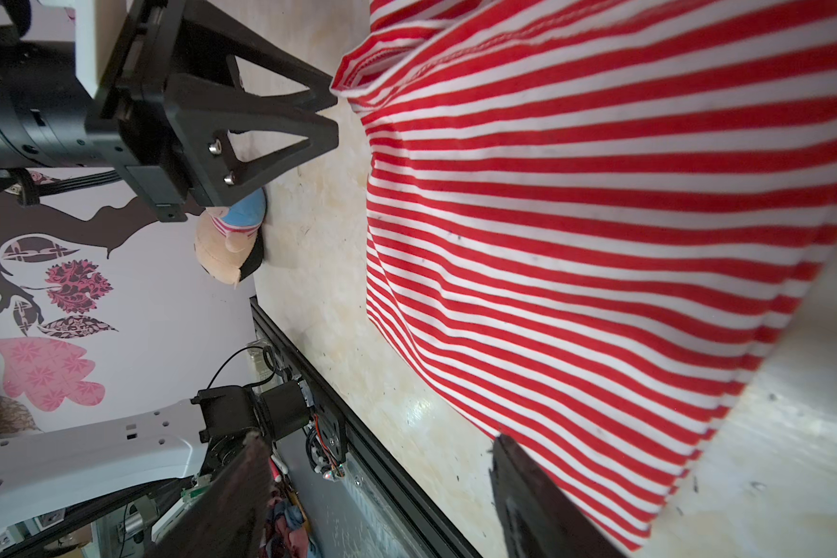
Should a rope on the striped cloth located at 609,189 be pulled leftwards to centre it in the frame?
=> yes
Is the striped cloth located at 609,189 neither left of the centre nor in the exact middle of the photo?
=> yes
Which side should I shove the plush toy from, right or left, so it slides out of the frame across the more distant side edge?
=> left
